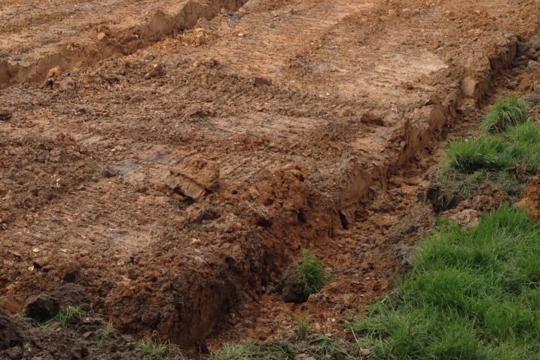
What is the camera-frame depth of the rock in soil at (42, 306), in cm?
465.2
